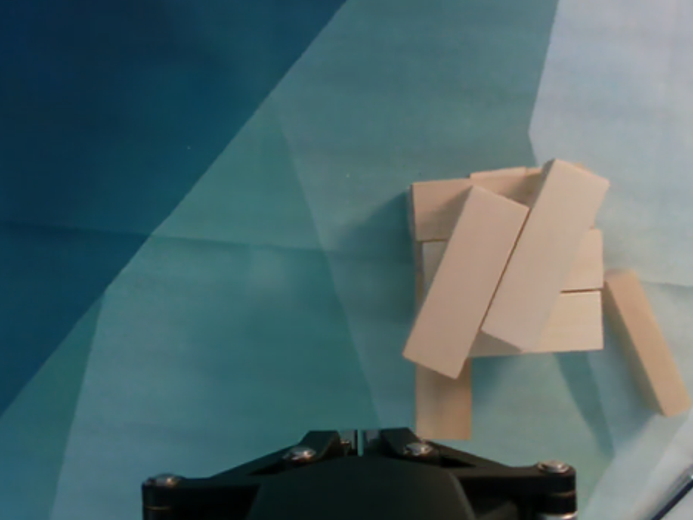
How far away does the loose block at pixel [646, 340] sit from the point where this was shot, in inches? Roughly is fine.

~13 in

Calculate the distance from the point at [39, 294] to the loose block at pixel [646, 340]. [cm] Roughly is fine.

~32 cm

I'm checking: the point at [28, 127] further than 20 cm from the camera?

yes

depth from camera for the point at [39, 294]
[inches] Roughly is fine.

~14 in

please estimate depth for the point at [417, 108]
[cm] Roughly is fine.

~35 cm

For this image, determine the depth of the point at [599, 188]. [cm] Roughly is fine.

~27 cm

